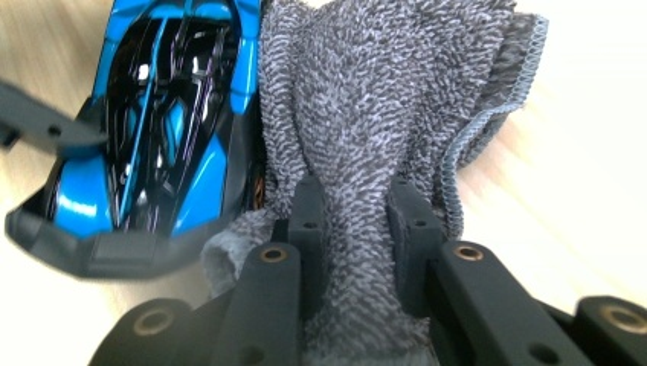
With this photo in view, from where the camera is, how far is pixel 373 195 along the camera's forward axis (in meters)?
0.075

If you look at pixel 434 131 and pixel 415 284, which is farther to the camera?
pixel 434 131

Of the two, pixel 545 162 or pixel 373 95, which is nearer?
pixel 373 95

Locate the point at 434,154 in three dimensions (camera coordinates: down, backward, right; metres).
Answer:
(-0.007, -0.089, 0.030)

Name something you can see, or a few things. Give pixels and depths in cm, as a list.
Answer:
- cloth (382, 115): 8.1 cm

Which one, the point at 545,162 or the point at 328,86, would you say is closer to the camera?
the point at 328,86

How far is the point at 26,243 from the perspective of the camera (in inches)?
3.56

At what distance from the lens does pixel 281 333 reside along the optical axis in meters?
0.046

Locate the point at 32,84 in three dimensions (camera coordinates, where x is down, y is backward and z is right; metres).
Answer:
(-0.045, -0.151, -0.133)

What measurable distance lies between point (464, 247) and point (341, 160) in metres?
0.033

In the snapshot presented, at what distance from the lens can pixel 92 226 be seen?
0.095 m

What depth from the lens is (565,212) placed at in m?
0.122

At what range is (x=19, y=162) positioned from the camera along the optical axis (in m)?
0.137

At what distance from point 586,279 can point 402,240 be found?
0.091 m

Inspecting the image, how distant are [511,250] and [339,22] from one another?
0.319 ft

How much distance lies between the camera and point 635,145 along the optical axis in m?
0.130

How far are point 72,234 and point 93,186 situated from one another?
0.016 m

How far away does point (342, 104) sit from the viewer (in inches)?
3.24
